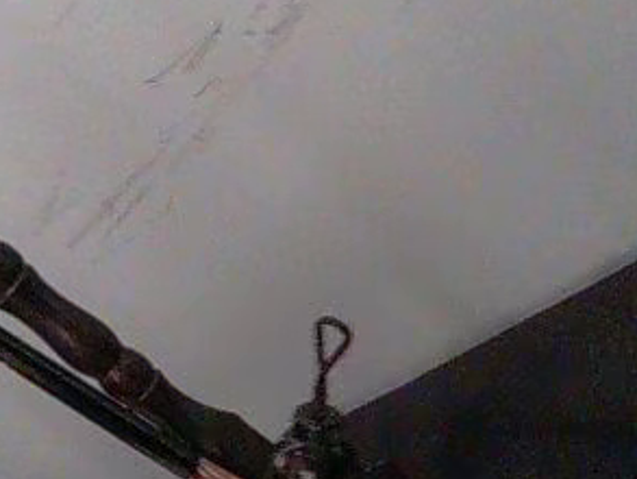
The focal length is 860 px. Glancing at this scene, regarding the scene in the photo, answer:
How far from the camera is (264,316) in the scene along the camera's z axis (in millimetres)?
408

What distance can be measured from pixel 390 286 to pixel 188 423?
0.196 meters

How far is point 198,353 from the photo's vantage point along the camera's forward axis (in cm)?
42.8

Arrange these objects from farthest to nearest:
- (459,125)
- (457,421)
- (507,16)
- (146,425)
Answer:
(457,421)
(459,125)
(507,16)
(146,425)

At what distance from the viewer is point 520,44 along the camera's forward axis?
0.314m

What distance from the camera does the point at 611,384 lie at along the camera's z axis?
1.050ft

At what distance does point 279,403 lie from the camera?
444 mm

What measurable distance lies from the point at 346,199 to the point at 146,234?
0.093m

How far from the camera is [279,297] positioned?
1.311ft

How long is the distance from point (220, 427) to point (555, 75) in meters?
0.187

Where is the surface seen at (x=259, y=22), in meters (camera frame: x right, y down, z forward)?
(-0.022, -0.080, 0.317)

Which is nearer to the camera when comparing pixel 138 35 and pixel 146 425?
pixel 146 425

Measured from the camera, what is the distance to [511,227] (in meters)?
0.362

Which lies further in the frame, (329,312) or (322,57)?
(329,312)

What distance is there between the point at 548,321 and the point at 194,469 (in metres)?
0.210

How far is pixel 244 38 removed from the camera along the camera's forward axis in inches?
12.66

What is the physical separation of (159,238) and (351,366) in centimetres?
11.3

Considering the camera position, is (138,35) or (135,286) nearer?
(138,35)

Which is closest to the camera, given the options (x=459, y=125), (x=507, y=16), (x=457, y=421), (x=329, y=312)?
(x=507, y=16)

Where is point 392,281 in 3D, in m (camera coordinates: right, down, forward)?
(0.032, 0.019, 0.387)

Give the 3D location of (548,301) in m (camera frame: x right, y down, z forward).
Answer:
(0.097, 0.027, 0.382)

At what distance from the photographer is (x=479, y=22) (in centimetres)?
31.1

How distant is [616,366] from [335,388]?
0.488ft
